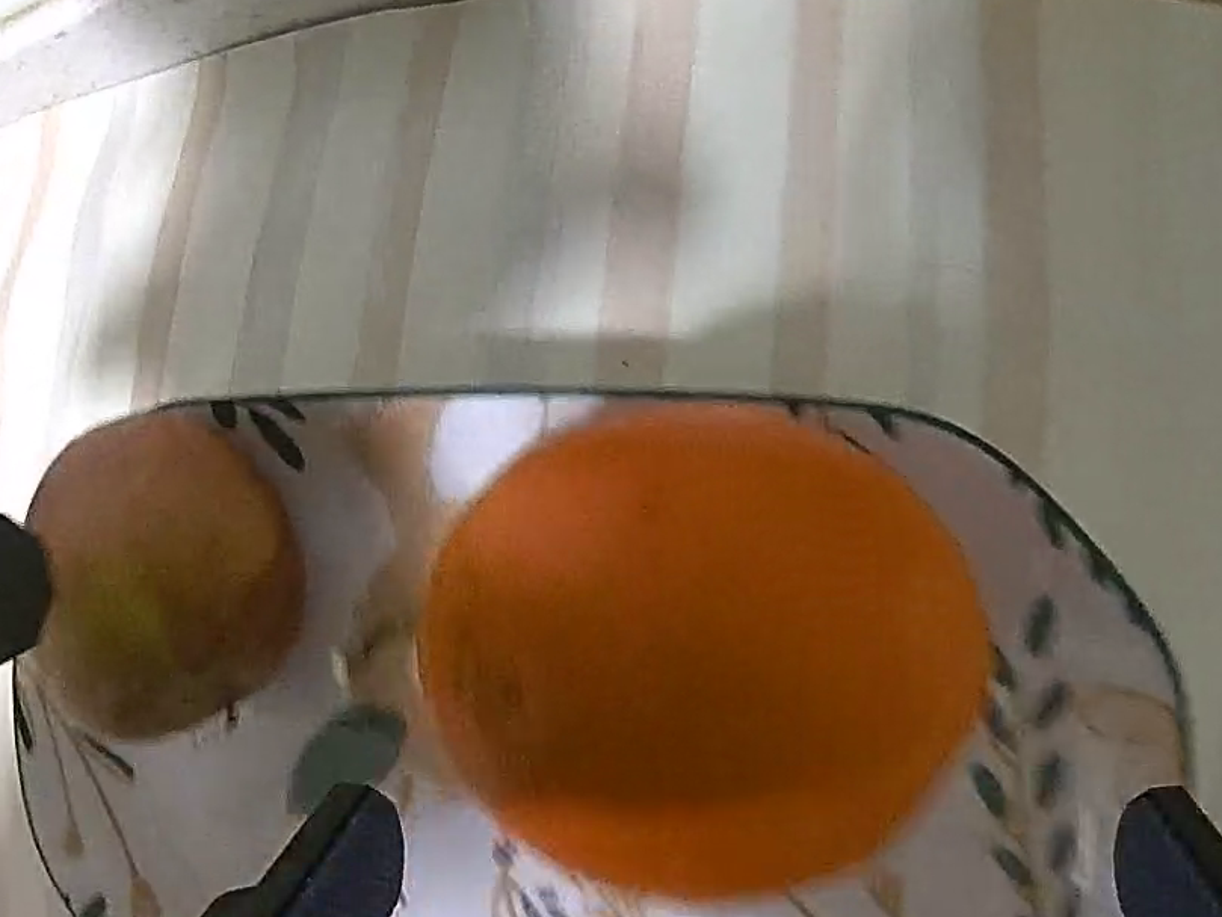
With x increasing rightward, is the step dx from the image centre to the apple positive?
No.
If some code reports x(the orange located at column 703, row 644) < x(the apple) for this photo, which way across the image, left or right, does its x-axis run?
Left.
